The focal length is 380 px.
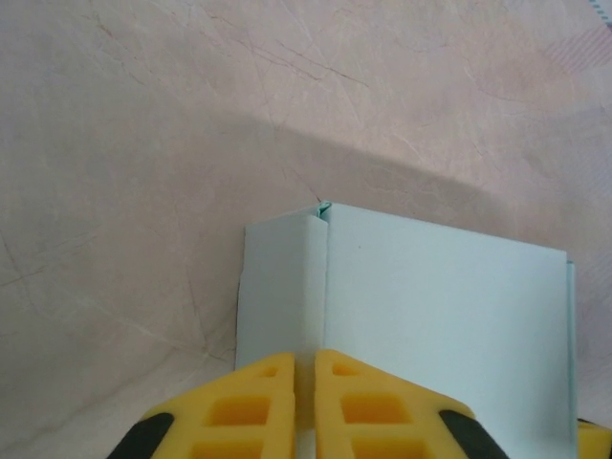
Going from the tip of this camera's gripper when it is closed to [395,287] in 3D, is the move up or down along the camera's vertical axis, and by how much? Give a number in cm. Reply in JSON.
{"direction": "up", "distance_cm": 1.8}

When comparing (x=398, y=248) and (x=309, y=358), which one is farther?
(x=398, y=248)

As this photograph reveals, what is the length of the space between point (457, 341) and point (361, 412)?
69 millimetres

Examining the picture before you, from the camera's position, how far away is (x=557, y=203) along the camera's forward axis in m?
0.28

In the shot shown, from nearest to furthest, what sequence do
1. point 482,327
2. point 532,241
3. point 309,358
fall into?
point 309,358 → point 482,327 → point 532,241

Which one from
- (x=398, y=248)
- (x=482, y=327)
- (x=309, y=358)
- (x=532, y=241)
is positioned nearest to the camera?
(x=309, y=358)

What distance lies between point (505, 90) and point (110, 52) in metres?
0.23

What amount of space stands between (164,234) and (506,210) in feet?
0.68

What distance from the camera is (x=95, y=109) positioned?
10.4cm

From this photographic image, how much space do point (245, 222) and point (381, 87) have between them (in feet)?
0.31

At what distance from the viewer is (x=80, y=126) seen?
10.2 cm

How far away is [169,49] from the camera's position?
117 mm

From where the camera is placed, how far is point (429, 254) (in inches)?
4.80

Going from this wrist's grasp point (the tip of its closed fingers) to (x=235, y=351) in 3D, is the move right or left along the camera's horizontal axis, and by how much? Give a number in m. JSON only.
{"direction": "left", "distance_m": 0.022}

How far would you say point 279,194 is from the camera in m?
0.14

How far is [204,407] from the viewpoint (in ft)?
0.22

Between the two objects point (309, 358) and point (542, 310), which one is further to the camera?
point (542, 310)

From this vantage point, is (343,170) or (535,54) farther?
(535,54)

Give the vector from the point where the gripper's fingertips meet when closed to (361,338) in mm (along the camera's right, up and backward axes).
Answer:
(16, 5, -11)

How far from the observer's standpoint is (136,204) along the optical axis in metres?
0.11

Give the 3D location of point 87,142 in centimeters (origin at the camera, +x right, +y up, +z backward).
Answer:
(-5.9, 2.4, -10.2)

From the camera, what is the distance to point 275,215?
13.6 cm

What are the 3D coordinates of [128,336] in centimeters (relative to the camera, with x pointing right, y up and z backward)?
(-4.9, -3.0, -10.6)

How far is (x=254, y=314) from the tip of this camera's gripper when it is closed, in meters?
0.03

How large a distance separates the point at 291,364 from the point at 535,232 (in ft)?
0.78

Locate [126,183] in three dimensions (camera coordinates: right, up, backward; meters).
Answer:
(-0.050, 0.014, -0.108)
